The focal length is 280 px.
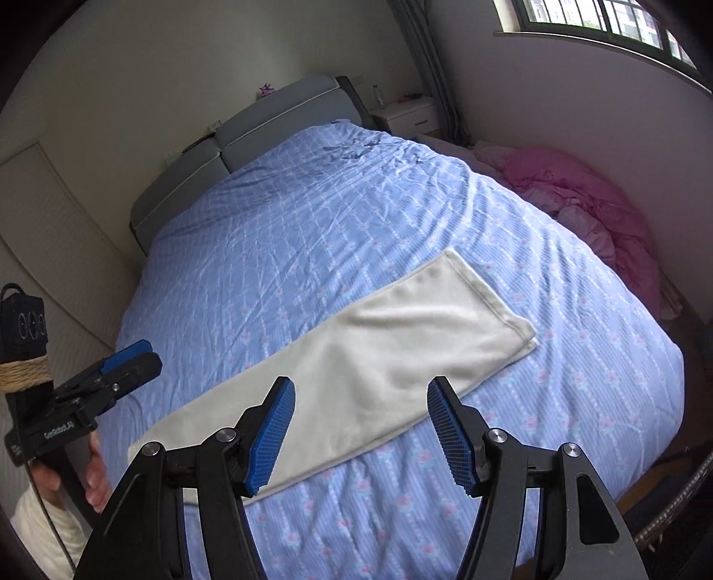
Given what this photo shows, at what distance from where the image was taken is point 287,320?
0.57 meters

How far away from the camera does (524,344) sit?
0.35 metres

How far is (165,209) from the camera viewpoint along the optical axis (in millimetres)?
1448

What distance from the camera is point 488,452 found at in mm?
72

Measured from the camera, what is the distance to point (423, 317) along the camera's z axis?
1.481ft

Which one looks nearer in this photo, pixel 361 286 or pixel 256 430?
pixel 256 430

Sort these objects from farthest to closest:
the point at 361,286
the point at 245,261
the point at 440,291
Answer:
the point at 245,261, the point at 361,286, the point at 440,291

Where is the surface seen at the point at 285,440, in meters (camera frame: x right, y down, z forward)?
(-0.126, 0.222, 0.412)

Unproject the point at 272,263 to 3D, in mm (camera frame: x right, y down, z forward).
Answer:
(-239, -120, 717)

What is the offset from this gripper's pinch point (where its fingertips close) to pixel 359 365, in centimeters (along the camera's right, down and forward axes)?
(-0.3, 5.7, 31.1)

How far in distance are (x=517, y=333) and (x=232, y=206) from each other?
4.175 ft

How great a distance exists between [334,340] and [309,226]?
41.2 cm

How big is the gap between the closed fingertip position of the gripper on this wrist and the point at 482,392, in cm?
28.6

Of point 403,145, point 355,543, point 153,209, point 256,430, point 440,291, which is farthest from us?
point 153,209

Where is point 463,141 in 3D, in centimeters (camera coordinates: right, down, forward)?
(73.1, -118.2, 160.1)

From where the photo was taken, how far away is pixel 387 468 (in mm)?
335

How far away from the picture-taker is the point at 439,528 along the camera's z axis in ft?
0.86

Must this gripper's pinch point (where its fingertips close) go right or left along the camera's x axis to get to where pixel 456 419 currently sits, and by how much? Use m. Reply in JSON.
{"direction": "right", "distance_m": 0.032}

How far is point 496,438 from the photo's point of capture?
0.239 ft

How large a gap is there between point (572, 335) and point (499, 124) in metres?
1.51

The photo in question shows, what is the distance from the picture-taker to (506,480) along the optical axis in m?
0.06

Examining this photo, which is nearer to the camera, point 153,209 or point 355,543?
point 355,543

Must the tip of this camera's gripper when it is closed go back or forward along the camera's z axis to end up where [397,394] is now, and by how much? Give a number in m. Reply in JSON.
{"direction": "forward", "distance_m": 0.263}

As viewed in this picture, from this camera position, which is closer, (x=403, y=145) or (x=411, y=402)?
(x=411, y=402)

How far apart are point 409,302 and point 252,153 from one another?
1.50 m

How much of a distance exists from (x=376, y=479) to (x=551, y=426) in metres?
0.25

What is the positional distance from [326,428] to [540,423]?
31.8cm
